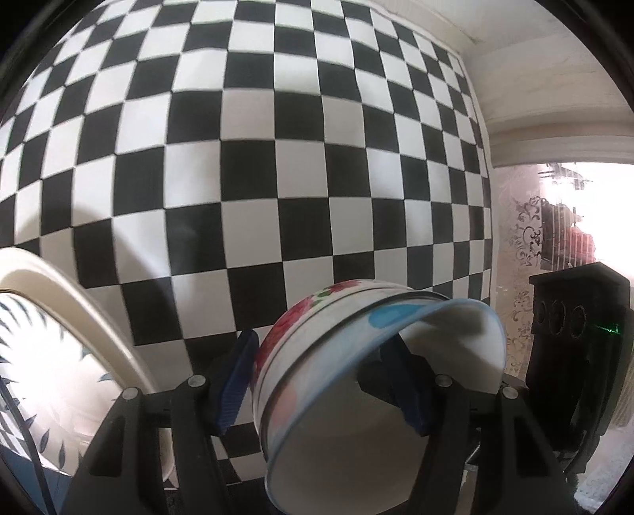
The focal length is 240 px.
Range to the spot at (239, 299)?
Roughly 15.3 cm.
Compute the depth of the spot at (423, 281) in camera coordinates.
Looks like 22.1 cm.
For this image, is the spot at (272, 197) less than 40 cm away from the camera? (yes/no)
Yes
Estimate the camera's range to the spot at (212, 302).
Looks like 14.6 cm.
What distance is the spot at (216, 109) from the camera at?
Around 12.7 cm.
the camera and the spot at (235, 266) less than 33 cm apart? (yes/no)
Yes
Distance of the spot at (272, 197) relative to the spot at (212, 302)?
Close to 7.8 cm.
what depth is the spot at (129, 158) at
Its depth is about 10.9 cm.
